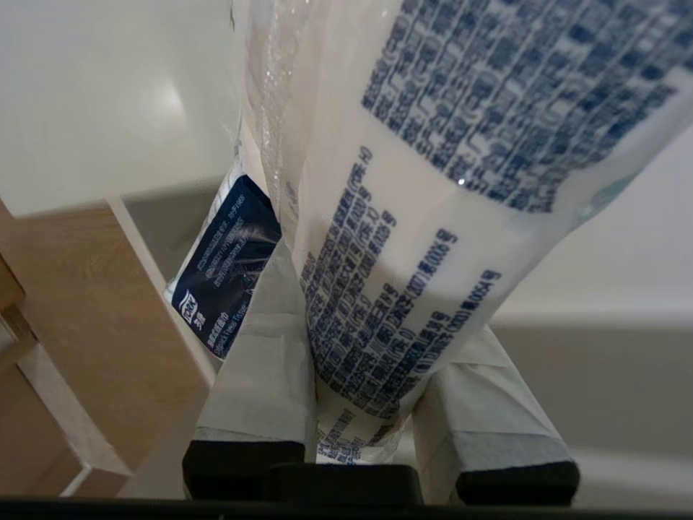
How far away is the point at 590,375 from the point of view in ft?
1.37

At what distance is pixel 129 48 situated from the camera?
213 mm

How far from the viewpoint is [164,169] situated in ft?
0.79

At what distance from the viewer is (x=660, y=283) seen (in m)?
0.42

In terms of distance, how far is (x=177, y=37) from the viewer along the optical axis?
0.20 meters

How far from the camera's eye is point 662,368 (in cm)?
40.6

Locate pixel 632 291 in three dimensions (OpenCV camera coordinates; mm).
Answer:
(251, 28, 431)

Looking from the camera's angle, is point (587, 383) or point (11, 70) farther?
point (587, 383)

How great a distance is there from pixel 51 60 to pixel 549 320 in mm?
448

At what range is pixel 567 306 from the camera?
1.492 ft

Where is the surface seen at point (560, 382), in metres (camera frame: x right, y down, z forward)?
(0.184, 0.106, 0.417)

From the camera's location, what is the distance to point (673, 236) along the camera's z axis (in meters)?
0.40

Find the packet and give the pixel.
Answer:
[419, 217]

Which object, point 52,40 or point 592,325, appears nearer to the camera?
point 52,40

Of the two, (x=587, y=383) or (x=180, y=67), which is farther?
(x=587, y=383)

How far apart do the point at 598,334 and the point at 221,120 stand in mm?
391

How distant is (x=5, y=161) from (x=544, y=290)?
441 millimetres
